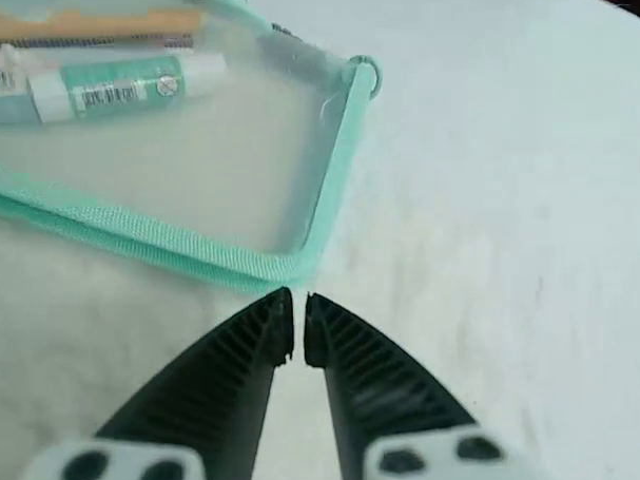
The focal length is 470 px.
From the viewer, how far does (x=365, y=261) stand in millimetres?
238

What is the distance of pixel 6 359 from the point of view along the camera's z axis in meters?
0.18

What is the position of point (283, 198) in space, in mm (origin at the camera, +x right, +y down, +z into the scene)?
(-19, -21, 247)

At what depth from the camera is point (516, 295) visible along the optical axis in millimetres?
252

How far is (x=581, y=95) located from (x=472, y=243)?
20.4cm

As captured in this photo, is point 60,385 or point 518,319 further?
point 518,319

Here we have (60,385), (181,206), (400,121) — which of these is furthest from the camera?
(400,121)

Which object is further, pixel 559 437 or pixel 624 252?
pixel 624 252

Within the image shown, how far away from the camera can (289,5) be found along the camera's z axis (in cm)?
33.5

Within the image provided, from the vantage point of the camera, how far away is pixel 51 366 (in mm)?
180

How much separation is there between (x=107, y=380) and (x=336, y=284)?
10.4cm

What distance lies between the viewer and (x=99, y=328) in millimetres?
192

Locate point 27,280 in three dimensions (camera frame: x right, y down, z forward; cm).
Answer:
(-11.8, 1.6, 19.4)

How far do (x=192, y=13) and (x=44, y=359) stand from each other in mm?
227

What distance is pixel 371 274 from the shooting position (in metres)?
0.23

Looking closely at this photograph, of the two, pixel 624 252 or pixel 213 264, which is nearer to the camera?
pixel 213 264

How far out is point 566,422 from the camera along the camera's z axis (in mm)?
221

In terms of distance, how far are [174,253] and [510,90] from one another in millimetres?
277

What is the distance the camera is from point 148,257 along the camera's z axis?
209 millimetres

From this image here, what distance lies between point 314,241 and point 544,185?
0.17 m

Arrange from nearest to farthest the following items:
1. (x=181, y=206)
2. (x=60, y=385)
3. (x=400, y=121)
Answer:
1. (x=60, y=385)
2. (x=181, y=206)
3. (x=400, y=121)

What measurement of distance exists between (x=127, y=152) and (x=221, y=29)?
0.387ft

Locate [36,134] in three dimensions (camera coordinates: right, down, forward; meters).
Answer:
(-0.136, -0.050, 0.231)
